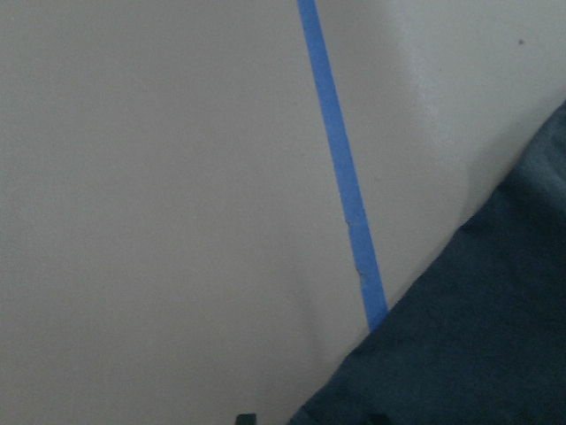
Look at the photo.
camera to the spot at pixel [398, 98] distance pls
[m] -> The depth is 0.220 metres.
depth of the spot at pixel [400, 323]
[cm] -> The depth is 17.6 centimetres.
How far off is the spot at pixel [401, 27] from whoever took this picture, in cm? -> Estimated at 23.8 centimetres.
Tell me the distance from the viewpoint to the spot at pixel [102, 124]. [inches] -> Approximately 8.1 inches.
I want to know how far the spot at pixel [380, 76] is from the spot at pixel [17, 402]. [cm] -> Around 22.5 centimetres.
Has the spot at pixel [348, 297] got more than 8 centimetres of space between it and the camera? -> yes
